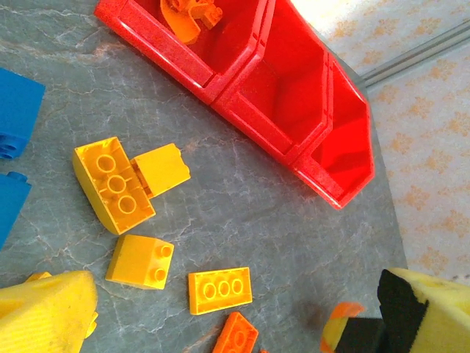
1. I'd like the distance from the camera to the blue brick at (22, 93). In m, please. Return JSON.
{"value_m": 0.167}
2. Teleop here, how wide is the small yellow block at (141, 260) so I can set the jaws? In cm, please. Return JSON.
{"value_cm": 4.0}
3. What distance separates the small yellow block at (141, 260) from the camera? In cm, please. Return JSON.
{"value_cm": 19.6}
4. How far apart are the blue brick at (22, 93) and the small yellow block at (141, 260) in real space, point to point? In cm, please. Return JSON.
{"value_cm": 12.5}
